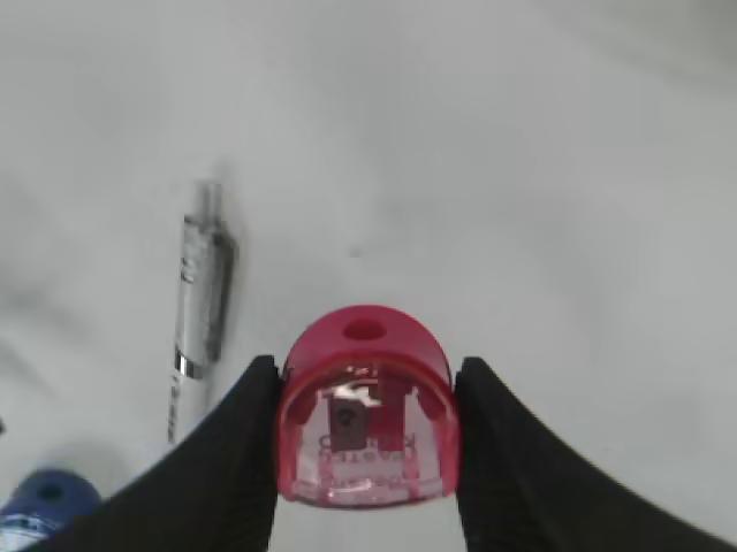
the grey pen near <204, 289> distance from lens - 18 cm
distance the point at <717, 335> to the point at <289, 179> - 15 cm
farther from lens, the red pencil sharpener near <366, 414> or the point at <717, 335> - The point at <717, 335>
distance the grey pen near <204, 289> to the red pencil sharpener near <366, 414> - 9 cm
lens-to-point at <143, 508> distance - 7 cm
